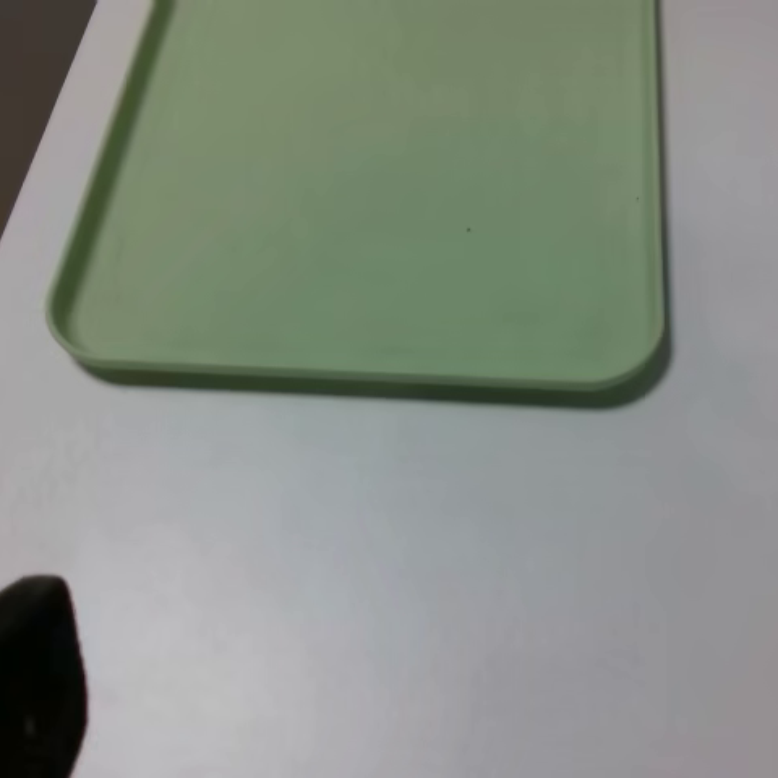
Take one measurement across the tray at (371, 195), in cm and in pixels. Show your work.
Physical size ≈ 26.4 cm
Edge pixels: (85, 203), (660, 203)
Apparent size = 660 − 85 = 575 px
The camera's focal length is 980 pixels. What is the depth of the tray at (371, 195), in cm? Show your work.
Distance = focal length × physical size / apparent size = 980 × 26.4 / 575 = 45.0 cm
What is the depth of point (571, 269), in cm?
43.3
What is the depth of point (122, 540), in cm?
38.1
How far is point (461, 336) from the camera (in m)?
0.419
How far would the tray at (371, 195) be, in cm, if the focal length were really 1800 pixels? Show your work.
Distance = focal length × physical size / apparent size = 1800 × 26.4 / 575 = 82.6 cm
